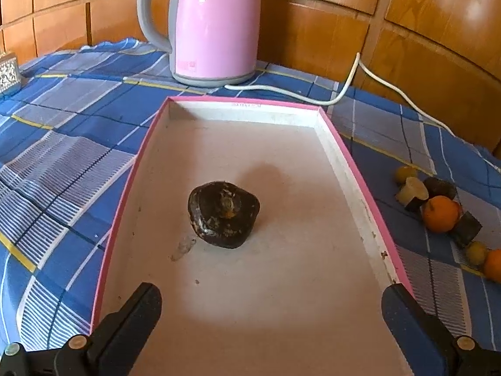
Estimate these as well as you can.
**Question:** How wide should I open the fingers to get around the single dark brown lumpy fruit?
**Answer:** 48 millimeters.

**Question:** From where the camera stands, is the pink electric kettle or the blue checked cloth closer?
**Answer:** The blue checked cloth.

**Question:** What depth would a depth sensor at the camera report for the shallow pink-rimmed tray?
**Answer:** 186 millimeters.

